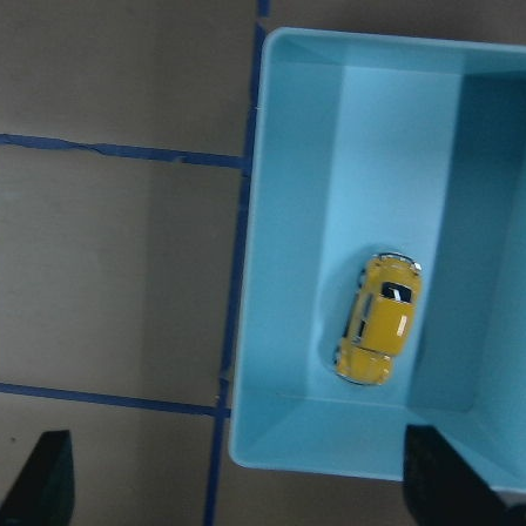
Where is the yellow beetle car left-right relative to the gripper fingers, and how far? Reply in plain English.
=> 5.6 inches to the right to line up with the yellow beetle car.
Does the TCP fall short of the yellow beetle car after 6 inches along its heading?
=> yep
